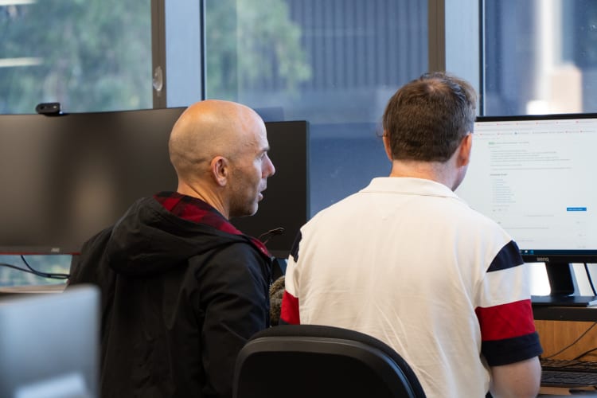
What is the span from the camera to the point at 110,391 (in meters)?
3.34

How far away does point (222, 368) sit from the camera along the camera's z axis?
314 centimetres

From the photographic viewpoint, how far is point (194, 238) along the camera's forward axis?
328 cm

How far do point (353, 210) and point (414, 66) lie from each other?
310 centimetres

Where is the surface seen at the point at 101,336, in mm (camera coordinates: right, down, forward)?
(-433, 302, 3447)

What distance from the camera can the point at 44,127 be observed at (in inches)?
231

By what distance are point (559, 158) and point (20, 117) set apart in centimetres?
238

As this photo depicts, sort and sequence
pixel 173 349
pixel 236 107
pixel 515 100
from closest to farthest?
pixel 173 349 < pixel 236 107 < pixel 515 100

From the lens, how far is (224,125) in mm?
3693

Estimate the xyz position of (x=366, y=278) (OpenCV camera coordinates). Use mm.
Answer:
(122, 142, 2807)

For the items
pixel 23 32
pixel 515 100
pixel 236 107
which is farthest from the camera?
pixel 23 32

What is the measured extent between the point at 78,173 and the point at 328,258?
2.96 meters

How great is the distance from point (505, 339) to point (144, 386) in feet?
2.96

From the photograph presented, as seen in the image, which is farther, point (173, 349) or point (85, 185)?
point (85, 185)

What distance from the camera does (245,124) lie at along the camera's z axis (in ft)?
12.4

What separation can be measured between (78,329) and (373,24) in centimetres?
541

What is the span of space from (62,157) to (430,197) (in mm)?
3162

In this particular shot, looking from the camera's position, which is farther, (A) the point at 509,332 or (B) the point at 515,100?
(B) the point at 515,100

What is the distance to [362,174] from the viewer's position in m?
6.03

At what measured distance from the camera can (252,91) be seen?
6.45 meters

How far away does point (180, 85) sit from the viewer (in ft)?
21.2

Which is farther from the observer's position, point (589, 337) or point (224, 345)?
point (589, 337)

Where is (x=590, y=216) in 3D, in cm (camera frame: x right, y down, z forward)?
(80, 5, 431)
